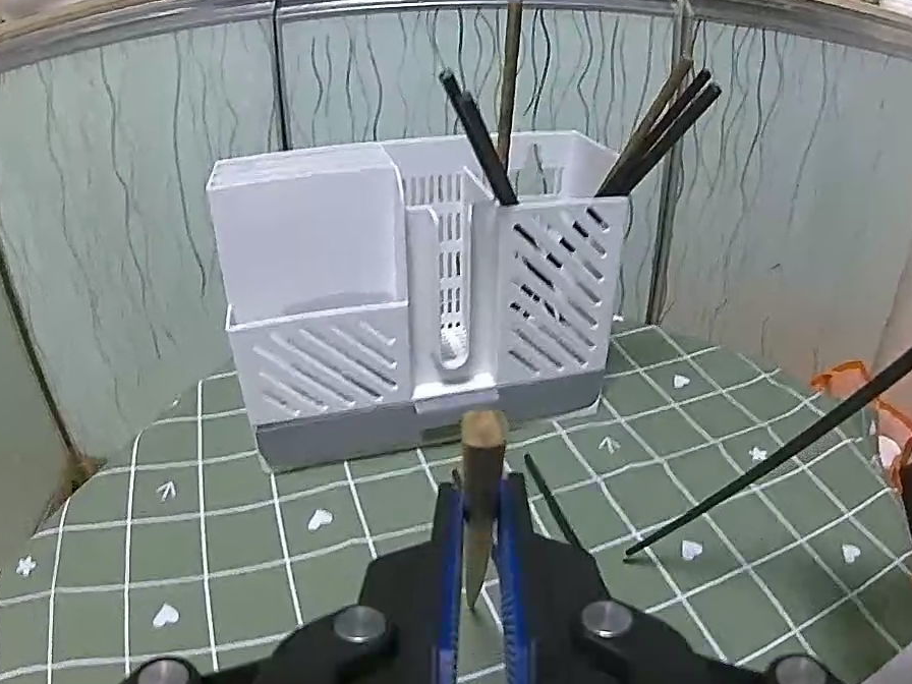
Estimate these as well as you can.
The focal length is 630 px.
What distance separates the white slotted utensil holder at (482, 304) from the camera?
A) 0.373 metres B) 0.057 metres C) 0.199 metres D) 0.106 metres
A) 0.373 metres
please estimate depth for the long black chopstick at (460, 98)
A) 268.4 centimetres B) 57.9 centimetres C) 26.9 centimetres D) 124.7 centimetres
C) 26.9 centimetres
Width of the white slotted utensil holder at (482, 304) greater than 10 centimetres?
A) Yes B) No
A) Yes
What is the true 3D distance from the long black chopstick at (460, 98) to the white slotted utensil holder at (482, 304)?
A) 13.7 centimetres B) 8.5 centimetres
A) 13.7 centimetres
